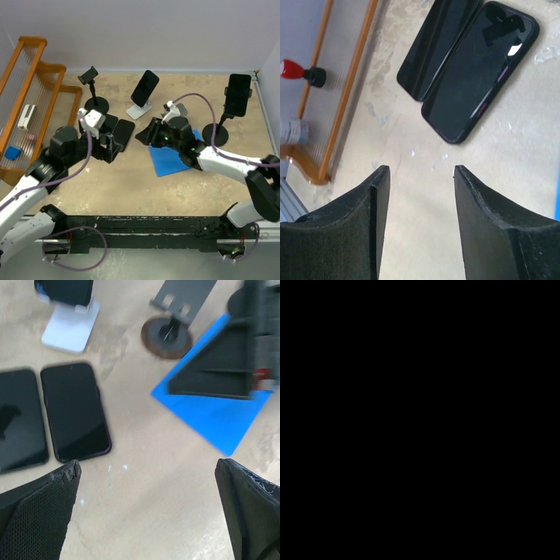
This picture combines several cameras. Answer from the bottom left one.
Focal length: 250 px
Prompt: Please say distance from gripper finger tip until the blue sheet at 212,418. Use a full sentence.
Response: The blue sheet at 212,418 lies roughly 0.272 m from the fingertips.

